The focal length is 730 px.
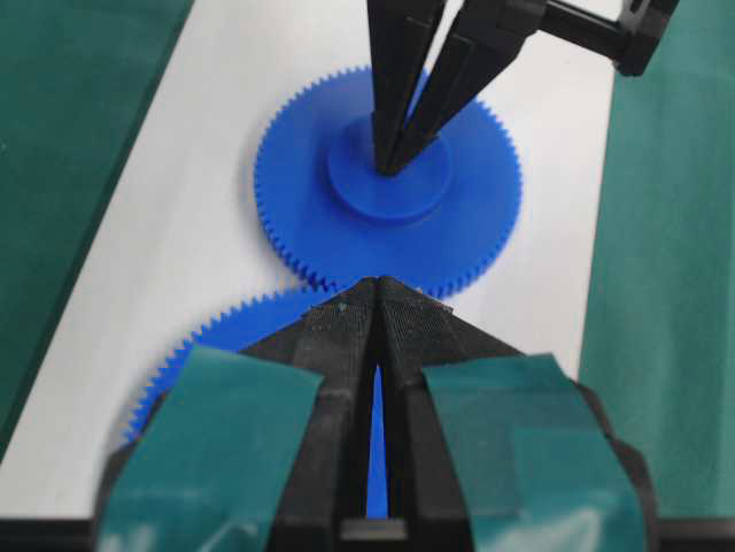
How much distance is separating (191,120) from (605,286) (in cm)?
23.2

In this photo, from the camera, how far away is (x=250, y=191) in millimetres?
375

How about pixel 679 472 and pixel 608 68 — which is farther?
pixel 608 68

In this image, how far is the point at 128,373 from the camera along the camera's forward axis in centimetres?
33.1

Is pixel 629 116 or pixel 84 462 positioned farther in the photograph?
pixel 629 116

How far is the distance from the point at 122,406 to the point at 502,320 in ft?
0.59

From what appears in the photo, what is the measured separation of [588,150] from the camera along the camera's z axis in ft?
1.29

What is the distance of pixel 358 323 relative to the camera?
11.3 cm

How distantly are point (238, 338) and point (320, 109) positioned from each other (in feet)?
0.42

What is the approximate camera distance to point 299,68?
40.9cm

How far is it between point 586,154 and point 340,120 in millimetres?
135

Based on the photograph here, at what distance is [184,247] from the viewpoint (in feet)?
1.18

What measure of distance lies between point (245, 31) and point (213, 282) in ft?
0.52

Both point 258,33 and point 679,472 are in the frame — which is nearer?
point 679,472

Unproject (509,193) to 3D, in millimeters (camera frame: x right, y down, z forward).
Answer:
(73, -37, 347)

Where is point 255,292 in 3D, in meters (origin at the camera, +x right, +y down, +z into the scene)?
(-0.047, 0.010, 0.350)

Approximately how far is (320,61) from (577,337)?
0.20 meters

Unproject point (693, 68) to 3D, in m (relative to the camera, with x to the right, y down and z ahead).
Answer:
(0.197, -0.118, 0.422)

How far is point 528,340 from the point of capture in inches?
13.57

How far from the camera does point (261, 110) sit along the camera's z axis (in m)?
0.40

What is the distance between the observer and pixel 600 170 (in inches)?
15.29
